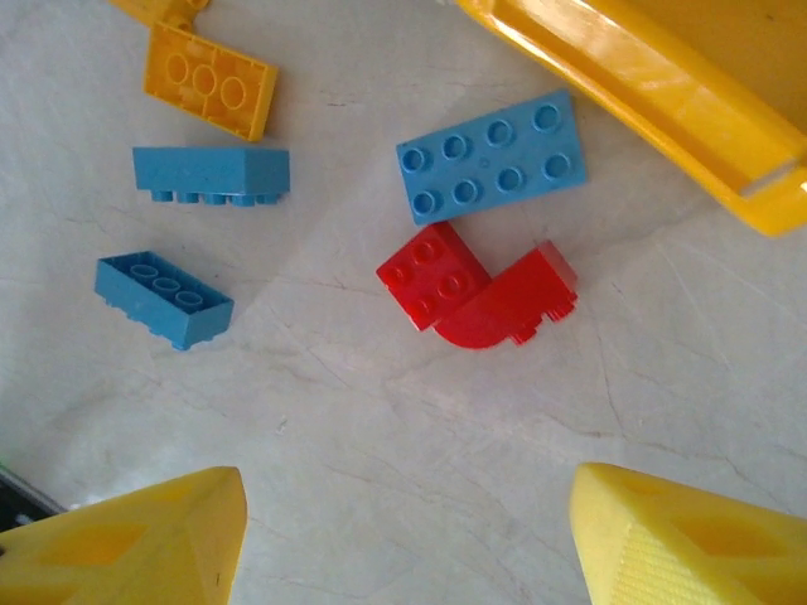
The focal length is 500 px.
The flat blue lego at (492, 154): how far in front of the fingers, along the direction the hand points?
11.2 cm
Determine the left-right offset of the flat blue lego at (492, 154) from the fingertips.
right: 3.1 cm
